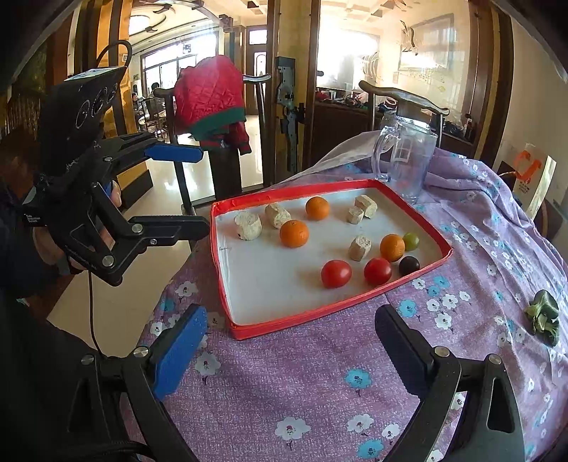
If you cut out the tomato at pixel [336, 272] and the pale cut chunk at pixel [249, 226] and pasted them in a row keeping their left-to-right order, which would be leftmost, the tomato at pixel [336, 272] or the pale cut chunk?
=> the pale cut chunk
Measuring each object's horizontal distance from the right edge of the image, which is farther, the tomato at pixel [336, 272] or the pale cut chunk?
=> the pale cut chunk
